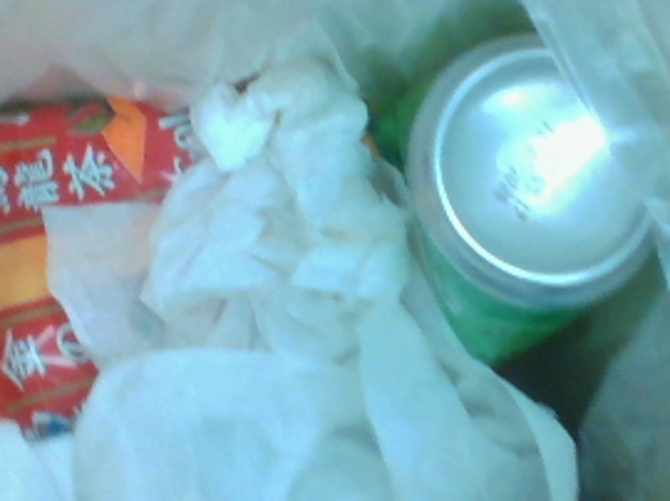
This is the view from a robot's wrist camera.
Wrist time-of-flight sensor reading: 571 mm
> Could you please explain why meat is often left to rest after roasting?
Resting lets the juices settle back through the meat, so less is lost when it is carved.
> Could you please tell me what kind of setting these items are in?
The items appear to be lying together inside a pale, translucent plastic bag or liner, like one used for trash.
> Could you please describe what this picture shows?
It shows a close-up of crumpled white tissue-like material between a red package with white Asian characters on the left and an upside-down green can with a shiny silver base on the right.
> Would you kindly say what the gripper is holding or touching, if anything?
No gripper is visible in the photo, so nothing can be seen being held or touched by it.
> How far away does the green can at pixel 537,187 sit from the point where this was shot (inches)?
Around 14.1 inches.
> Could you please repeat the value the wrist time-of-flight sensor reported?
571 mm
